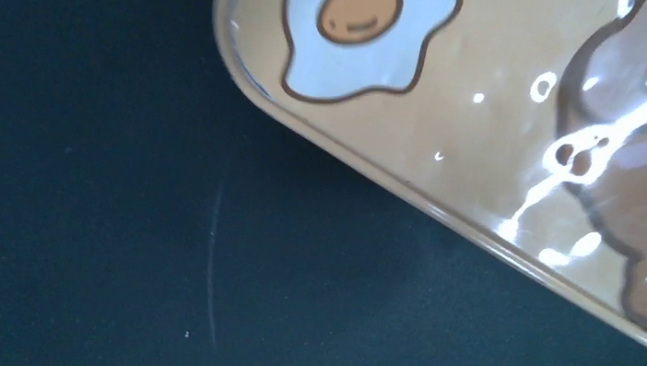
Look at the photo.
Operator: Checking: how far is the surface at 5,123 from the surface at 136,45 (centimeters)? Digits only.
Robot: 6.2
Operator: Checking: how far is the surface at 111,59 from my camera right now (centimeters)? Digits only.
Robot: 14.7
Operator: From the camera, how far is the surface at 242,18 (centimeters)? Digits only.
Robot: 8.1
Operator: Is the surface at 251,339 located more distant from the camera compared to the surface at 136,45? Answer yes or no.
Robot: Yes
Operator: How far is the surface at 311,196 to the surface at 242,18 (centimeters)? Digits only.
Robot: 8.0
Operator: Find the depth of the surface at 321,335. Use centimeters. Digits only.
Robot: 16.6
